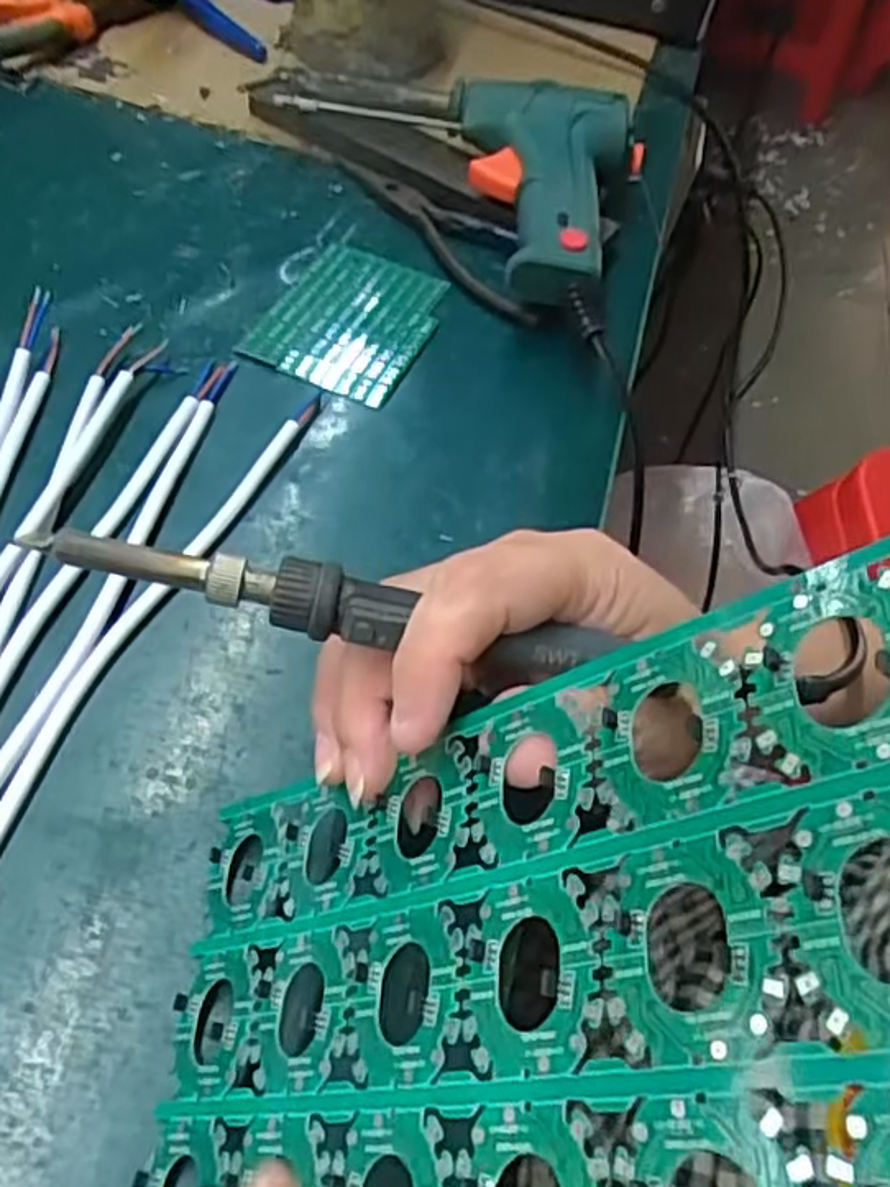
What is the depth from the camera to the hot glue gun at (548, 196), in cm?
44.0
